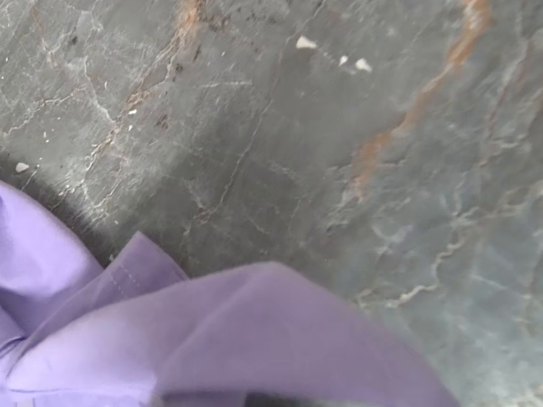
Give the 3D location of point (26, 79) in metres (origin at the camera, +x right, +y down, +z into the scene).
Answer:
(-0.138, -0.065, 0.195)

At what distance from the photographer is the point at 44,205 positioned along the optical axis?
0.19m

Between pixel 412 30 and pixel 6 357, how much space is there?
0.696 feet

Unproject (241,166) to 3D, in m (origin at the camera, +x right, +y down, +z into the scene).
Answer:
(-0.014, -0.015, 0.171)

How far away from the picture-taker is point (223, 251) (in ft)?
0.57

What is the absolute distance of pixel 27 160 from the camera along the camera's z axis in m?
0.19

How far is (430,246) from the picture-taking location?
0.518 ft

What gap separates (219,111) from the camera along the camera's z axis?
17.2 cm

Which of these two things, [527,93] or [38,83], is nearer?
[527,93]

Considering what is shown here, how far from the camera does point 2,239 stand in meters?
0.17

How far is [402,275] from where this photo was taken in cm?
16.0

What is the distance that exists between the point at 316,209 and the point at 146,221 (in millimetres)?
77

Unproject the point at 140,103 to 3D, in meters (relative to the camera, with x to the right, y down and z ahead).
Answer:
(-0.064, -0.045, 0.180)

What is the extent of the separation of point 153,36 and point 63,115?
0.208 feet

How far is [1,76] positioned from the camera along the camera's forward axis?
0.651 feet

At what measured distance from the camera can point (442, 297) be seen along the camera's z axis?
158mm

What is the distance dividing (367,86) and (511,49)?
0.05 metres

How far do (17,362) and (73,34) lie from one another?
151 millimetres

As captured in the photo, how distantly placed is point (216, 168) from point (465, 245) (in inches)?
3.74

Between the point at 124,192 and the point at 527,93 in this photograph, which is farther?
the point at 124,192

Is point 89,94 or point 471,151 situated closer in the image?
point 471,151
